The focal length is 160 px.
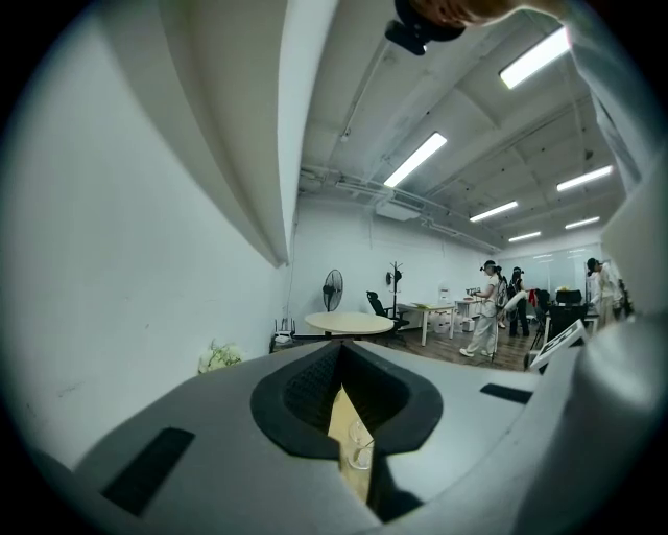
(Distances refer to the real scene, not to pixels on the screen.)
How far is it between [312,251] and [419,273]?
2.77 m

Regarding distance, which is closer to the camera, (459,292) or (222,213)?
(222,213)

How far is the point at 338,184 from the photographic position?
2822mm

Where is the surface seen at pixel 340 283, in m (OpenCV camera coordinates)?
(0.116, 0.341, 3.155)

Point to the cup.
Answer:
[361,443]

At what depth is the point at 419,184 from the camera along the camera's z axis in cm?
300.0

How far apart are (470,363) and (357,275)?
2.63m

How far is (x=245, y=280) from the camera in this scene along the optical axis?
2.493ft

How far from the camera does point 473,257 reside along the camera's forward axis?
15.109 feet

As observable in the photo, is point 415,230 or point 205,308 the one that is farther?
point 415,230

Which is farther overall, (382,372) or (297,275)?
(297,275)

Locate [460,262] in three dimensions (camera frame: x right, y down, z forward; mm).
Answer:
(4122, -132, 4367)

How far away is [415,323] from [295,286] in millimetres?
3011

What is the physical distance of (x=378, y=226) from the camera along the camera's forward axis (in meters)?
3.71

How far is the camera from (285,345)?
1.89m

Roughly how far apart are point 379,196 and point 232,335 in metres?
3.61

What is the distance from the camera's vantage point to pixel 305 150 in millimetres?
2037

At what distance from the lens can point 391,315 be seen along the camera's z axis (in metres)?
3.36
